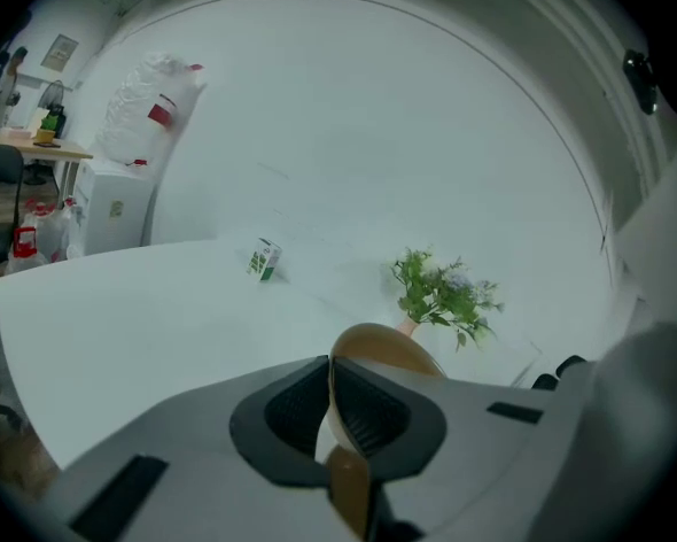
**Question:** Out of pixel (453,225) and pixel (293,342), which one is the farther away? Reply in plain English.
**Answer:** Pixel (453,225) sits farther back.

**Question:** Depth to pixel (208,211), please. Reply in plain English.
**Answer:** 51.6 cm, roughly.

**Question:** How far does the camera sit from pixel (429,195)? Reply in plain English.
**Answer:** 49.6 cm or so.

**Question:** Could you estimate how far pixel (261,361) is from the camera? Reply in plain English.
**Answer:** 24.0 cm from the camera.

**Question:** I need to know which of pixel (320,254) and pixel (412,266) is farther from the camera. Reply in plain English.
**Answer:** Pixel (320,254) is deeper.

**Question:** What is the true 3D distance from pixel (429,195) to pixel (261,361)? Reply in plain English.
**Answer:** Straight line: 61.9 cm.

